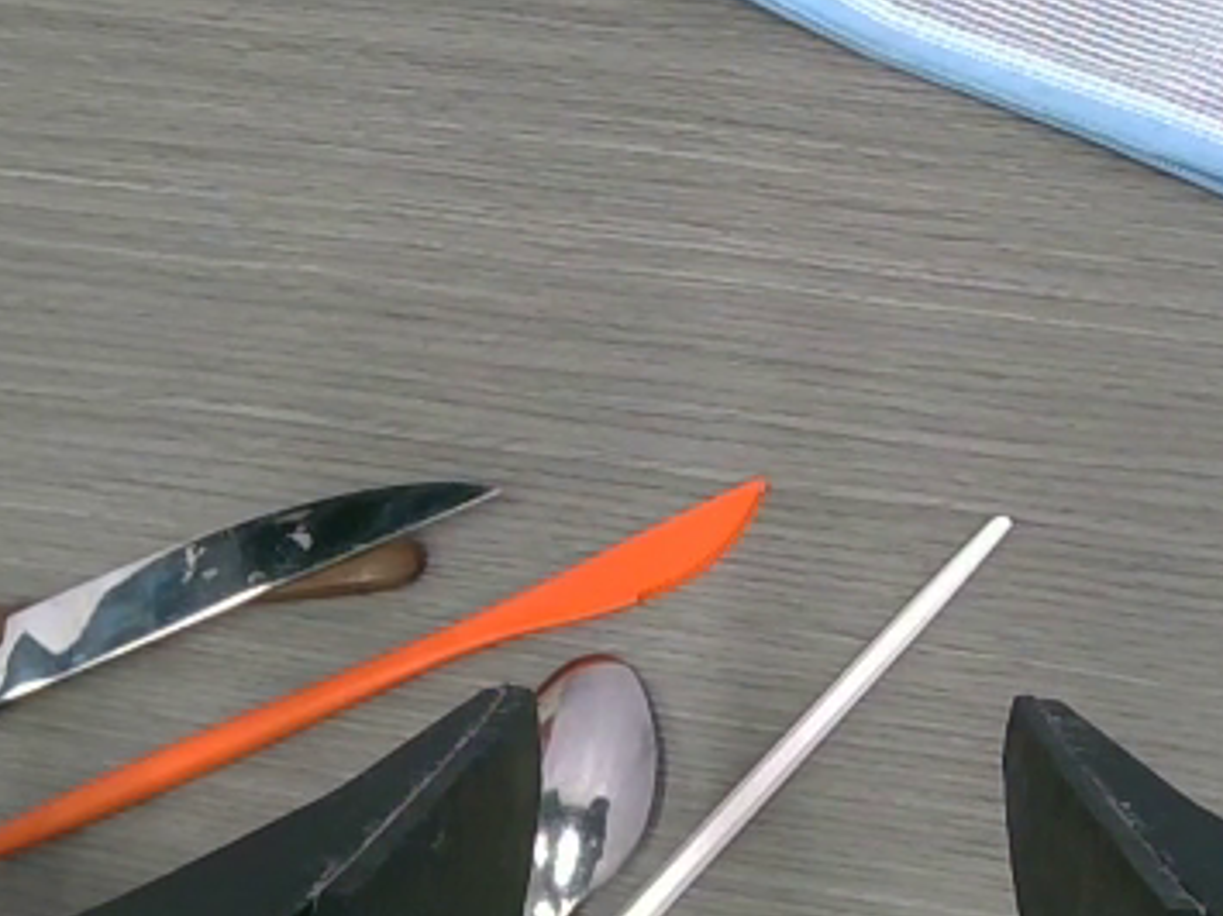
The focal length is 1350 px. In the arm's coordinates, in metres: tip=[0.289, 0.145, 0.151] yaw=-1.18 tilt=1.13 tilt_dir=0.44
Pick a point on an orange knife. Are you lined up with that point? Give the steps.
Orange knife: pixel (673, 552)
Spot straight below the gripper: (841, 818)
Error right in the image ~ -0.036 m
Error up in the image ~ 0.056 m
Image right, in the arm's axes = (cos(yaw), sin(yaw)) = (cos(-1.18), sin(-1.18)) = (0.381, -0.925)
Image up, in the arm's axes = (-sin(yaw), cos(yaw)) = (0.925, 0.381)
Move = error right * image right + error up * image up = -0.036 * (0.381, -0.925) + 0.056 * (0.925, 0.381) = (0.038, 0.055) m
Goal = tip + move = (0.289, 0.145) + (0.038, 0.055) = (0.327, 0.200) m
Distance to move = sqrt(0.038**2 + 0.055**2) = 0.067 m
Lined up (within 0.02 m)? 0.067 >= 0.02, so no
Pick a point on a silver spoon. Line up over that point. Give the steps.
Silver spoon: pixel (597, 711)
Spot straight below the gripper: (841, 818)
Error right in the image ~ -0.052 m
Error up in the image ~ 0.023 m
Image right, in the arm's axes = (cos(yaw), sin(yaw)) = (cos(-1.18), sin(-1.18)) = (0.381, -0.925)
Image up, in the arm's axes = (-sin(yaw), cos(yaw)) = (0.925, 0.381)
Move = error right * image right + error up * image up = -0.052 * (0.381, -0.925) + 0.023 * (0.925, 0.381) = (0.001, 0.057) m
Goal = tip + move = (0.289, 0.145) + (0.001, 0.057) = (0.290, 0.202) m
Distance to move = sqrt(0.001**2 + 0.057**2) = 0.057 m
Lined up already (within 0.02 m)? 0.057 >= 0.02, so no
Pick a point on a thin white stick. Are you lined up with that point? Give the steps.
Thin white stick: pixel (880, 656)
Spot straight below the gripper: (841, 818)
Error right in the image ~ 0.007 m
Error up in the image ~ 0.034 m
Image right, in the arm's axes = (cos(yaw), sin(yaw)) = (cos(-1.18), sin(-1.18)) = (0.381, -0.925)
Image up, in the arm's axes = (-sin(yaw), cos(yaw)) = (0.925, 0.381)
Move = error right * image right + error up * image up = 0.007 * (0.381, -0.925) + 0.034 * (0.925, 0.381) = (0.034, 0.006) m
Goal = tip + move = (0.289, 0.145) + (0.034, 0.006) = (0.323, 0.151) m
Distance to move = sqrt(0.034**2 + 0.006**2) = 0.035 m
Lined up (within 0.02 m)? 0.035 >= 0.02, so no
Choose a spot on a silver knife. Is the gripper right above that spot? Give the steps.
Silver knife: pixel (215, 573)
Spot straight below the gripper: (841, 818)
Error right in the image ~ -0.134 m
Error up in the image ~ 0.051 m
Image right, in the arm's axes = (cos(yaw), sin(yaw)) = (cos(-1.18), sin(-1.18)) = (0.381, -0.925)
Image up, in the arm's axes = (-sin(yaw), cos(yaw)) = (0.925, 0.381)
Move = error right * image right + error up * image up = -0.134 * (0.381, -0.925) + 0.051 * (0.925, 0.381) = (-0.004, 0.143) m
Goal = tip + move = (0.289, 0.145) + (-0.004, 0.143) = (0.285, 0.288) m
Distance to move = sqrt((-0.004)**2 + 0.143**2) = 0.143 m
Lined up (within 0.02 m)? 0.143 >= 0.02, so no
